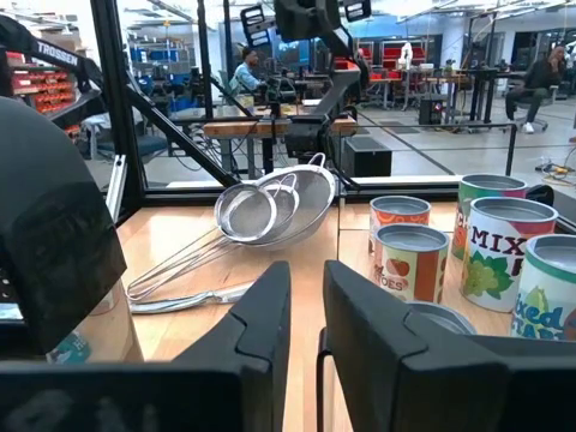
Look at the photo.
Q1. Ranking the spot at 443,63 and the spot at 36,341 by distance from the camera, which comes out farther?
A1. the spot at 443,63

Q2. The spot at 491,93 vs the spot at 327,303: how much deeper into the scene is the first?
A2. 475 centimeters

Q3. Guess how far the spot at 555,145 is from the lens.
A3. 493 centimeters

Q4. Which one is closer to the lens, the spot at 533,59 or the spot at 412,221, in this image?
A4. the spot at 412,221

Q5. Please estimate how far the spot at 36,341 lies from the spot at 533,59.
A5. 569 centimeters

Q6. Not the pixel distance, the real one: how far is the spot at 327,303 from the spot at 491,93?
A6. 557 centimeters

